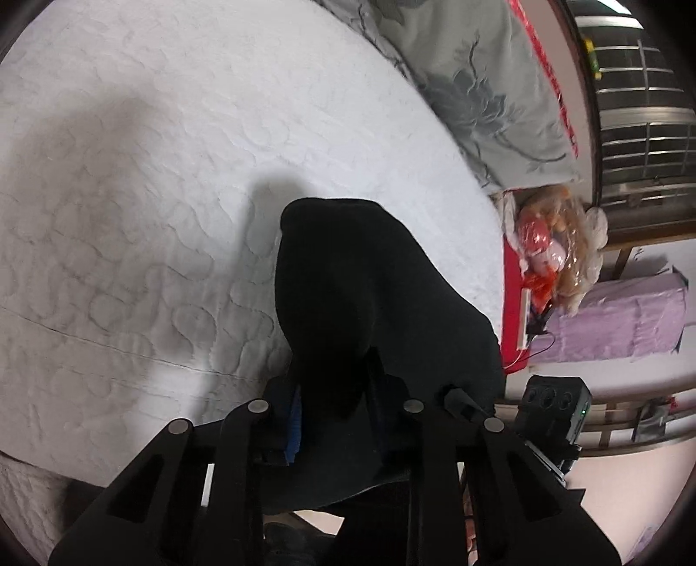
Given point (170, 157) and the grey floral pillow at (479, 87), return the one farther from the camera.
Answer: the grey floral pillow at (479, 87)
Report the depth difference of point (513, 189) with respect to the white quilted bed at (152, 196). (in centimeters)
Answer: ~42.3 cm
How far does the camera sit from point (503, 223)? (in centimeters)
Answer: ~77.0 cm
